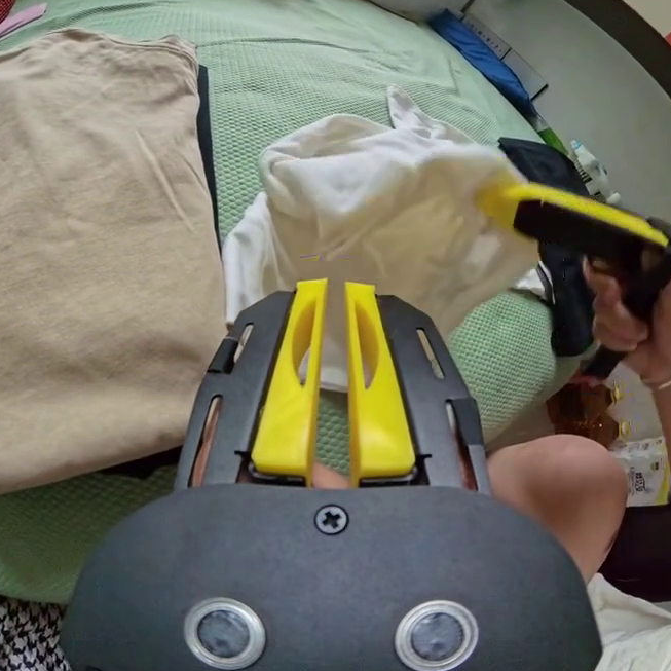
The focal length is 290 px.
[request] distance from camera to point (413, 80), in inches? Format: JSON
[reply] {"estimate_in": 22.3}
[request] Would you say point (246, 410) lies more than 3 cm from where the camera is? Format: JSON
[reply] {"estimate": true}
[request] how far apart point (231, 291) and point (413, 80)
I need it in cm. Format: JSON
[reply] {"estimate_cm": 80.2}
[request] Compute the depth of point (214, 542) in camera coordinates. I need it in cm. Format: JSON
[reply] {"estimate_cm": 4.6}
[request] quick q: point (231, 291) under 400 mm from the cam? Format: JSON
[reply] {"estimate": true}
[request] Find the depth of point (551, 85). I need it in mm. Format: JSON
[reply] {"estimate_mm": 922}
